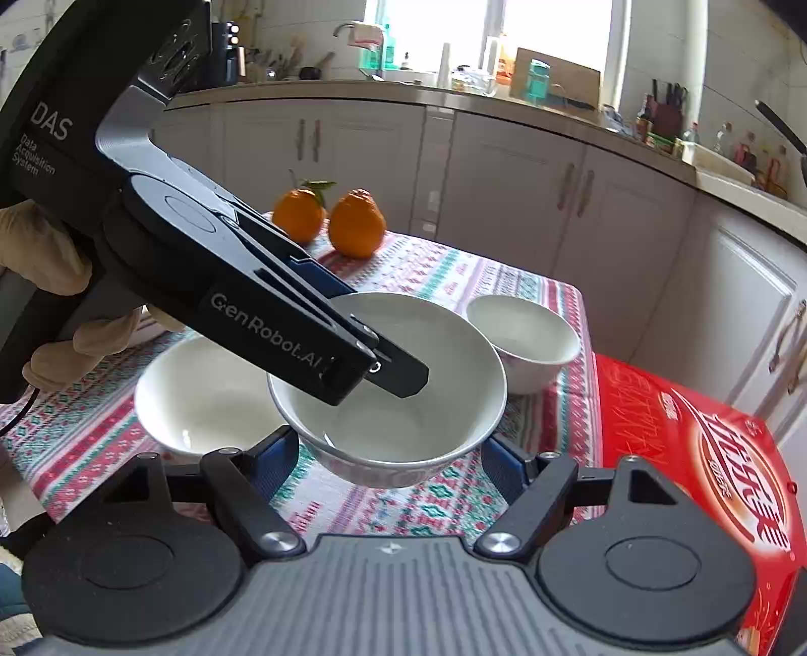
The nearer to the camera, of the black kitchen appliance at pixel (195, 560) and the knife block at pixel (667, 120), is the black kitchen appliance.
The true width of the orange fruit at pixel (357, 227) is 81 mm.
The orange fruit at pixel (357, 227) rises 83 mm from the table.
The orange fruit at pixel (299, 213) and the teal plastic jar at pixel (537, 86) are 1046 mm apart.
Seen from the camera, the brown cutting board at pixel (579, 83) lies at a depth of 1027 mm.
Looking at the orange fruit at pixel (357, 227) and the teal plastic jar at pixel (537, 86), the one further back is the teal plastic jar.
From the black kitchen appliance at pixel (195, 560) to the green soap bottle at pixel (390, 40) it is 1753 mm.
